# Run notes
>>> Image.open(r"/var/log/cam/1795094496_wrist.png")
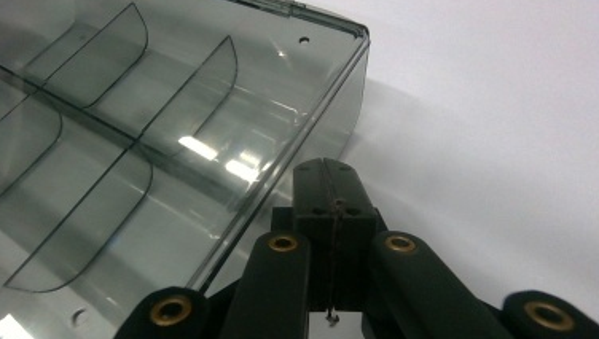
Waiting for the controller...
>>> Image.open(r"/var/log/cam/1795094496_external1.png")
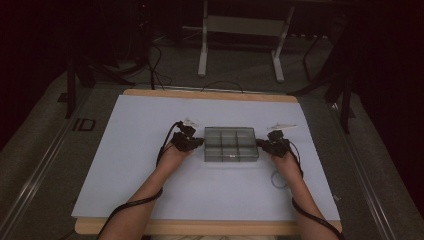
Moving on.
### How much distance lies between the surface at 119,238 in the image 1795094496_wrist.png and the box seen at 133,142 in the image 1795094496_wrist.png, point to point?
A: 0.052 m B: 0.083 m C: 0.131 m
A

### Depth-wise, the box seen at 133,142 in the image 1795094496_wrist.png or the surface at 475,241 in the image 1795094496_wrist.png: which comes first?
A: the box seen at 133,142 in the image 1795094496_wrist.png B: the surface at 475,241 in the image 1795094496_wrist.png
B

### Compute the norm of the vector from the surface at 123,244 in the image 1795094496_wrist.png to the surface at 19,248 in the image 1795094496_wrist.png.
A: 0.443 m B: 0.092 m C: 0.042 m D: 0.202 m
C

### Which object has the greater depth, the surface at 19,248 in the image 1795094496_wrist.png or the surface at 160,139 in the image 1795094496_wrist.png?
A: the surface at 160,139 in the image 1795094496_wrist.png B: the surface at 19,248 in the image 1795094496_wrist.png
A

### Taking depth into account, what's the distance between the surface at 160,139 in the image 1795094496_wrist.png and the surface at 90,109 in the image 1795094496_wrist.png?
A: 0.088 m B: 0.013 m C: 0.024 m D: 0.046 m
D

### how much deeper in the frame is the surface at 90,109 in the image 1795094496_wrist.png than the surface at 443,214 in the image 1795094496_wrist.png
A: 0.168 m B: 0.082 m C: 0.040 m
C

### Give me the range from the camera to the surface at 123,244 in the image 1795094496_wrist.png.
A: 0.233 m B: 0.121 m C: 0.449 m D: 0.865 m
B

